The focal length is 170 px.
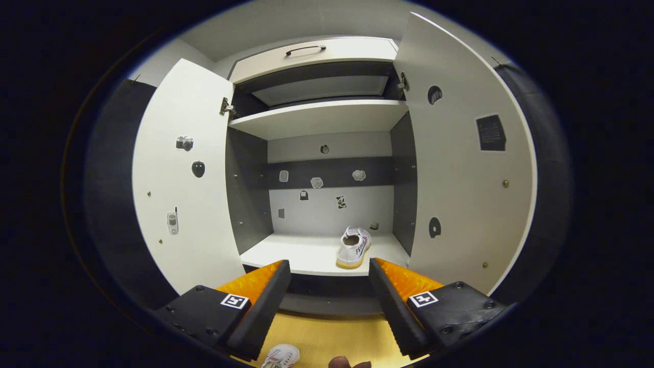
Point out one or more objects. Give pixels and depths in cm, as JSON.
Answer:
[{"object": "cabinet shelf", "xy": [296, 255], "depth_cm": 45.2}, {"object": "shoe", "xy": [354, 248], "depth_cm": 37.6}]

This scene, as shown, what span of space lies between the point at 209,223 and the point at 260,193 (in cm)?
30.0

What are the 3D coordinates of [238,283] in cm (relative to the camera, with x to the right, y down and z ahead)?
(-6.5, 7.9, 8.7)

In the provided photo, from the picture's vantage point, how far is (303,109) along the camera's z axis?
0.35 m

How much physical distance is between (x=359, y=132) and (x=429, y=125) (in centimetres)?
40.1

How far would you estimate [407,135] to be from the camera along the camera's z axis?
378 millimetres

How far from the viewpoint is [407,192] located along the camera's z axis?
0.43 metres

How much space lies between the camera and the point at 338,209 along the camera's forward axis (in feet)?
2.11

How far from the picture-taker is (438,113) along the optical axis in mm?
199

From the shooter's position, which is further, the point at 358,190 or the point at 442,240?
the point at 358,190

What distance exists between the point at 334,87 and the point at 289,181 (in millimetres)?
452

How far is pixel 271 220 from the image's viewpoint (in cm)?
66.6

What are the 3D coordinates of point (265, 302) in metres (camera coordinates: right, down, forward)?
(-0.039, 0.080, 0.072)

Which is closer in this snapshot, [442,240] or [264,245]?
[442,240]

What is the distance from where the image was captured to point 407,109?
0.33 metres

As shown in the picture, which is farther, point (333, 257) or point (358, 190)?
point (358, 190)

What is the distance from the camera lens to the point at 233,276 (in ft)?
1.11

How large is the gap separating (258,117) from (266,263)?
447 millimetres
